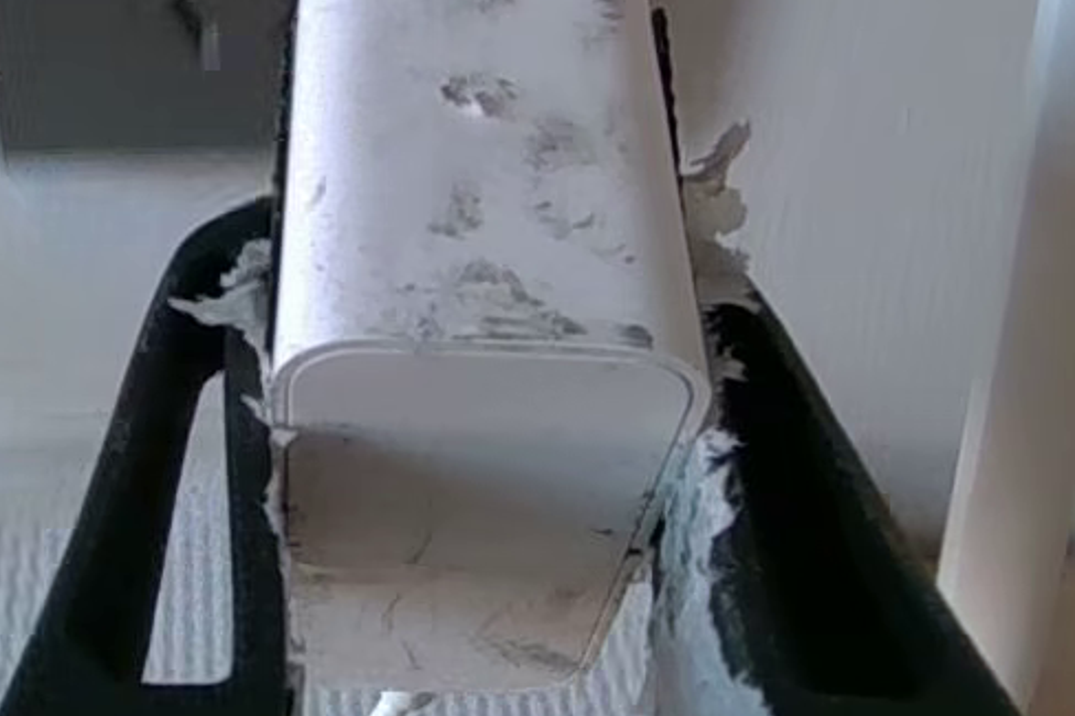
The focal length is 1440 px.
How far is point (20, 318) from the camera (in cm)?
23.6
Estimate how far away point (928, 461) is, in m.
0.264
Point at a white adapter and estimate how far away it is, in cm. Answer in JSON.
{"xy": [487, 384], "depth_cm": 9.2}
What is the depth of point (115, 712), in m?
0.078
